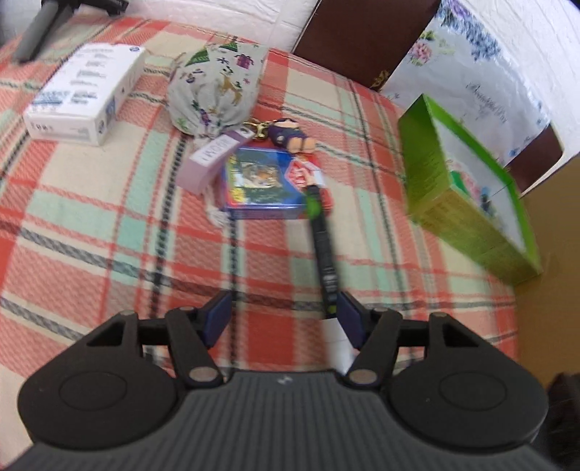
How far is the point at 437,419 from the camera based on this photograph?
4.1 centimetres

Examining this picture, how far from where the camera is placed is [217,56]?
0.198 metres

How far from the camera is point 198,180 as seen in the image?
0.530 ft

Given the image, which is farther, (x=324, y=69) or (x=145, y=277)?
(x=324, y=69)

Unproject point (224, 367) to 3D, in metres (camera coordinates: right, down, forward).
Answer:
(-0.034, 0.079, 0.143)

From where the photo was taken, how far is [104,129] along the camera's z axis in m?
0.165

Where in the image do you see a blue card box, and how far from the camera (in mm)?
[261,185], 194 mm

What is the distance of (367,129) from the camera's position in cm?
32.2

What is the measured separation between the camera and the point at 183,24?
312 millimetres

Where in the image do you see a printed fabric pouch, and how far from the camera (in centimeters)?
[214,87], 17.7 centimeters

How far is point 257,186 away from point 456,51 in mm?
451

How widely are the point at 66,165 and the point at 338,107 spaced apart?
12.34 inches

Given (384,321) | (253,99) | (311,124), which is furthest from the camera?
(311,124)

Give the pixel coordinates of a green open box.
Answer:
(468, 196)

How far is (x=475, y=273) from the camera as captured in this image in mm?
289

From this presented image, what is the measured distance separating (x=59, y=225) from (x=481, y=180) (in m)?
0.597

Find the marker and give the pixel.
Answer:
(323, 246)

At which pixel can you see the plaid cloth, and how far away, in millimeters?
(109,236), 147 millimeters

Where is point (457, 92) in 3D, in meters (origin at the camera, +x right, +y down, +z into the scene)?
(0.345, -0.279, 0.397)

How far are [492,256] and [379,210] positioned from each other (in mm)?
190

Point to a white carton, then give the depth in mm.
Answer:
(85,92), 144 mm

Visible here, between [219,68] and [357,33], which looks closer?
[219,68]

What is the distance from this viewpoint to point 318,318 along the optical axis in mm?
180
